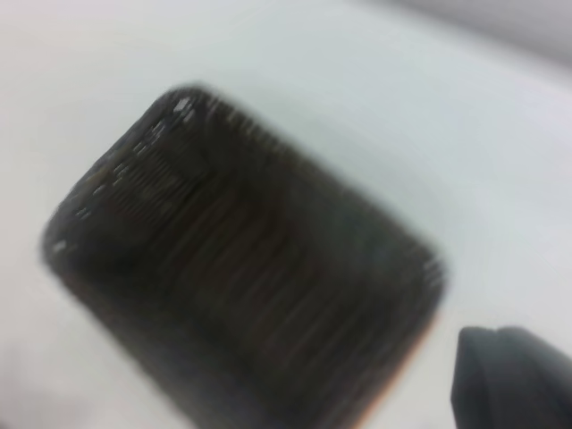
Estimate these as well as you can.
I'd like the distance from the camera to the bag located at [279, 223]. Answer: I don't see any bag in this image.
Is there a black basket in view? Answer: yes
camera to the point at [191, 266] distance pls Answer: 557 millimetres
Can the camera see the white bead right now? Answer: no
